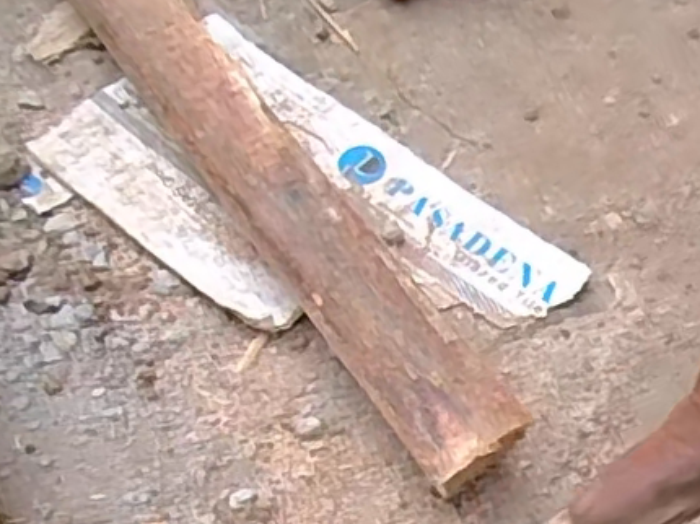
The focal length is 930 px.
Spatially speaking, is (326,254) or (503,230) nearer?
(326,254)

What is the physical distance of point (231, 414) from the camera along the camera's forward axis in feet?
1.778

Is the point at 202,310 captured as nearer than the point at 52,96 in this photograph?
Yes

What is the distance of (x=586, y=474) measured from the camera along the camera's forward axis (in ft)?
1.665

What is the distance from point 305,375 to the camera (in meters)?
0.559

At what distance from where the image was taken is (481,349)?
1.849ft

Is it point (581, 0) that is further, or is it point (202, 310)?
point (581, 0)

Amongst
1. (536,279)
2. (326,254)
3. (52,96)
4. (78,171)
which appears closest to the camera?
(326,254)

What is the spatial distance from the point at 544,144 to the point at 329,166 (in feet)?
0.513

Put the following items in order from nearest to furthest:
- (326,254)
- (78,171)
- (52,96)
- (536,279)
(326,254)
(536,279)
(78,171)
(52,96)

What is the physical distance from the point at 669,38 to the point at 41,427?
0.550 meters

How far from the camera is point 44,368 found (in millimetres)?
556

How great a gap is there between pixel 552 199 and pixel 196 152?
24.1cm

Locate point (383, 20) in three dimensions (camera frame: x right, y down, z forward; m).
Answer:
(0.027, -0.193, 0.761)

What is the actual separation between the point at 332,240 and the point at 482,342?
0.115 meters

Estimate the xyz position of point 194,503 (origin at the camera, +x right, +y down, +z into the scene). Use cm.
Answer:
(-8.5, 13.3, 50.4)

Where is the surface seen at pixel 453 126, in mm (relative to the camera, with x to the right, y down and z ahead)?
(75, -99, 684)

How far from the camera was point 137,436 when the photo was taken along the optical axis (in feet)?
1.742

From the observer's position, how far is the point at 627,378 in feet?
1.788

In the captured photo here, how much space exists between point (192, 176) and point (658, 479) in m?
0.452

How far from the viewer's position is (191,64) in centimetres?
63.3

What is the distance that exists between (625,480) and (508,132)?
44.7 cm

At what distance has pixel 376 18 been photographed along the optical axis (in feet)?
2.498
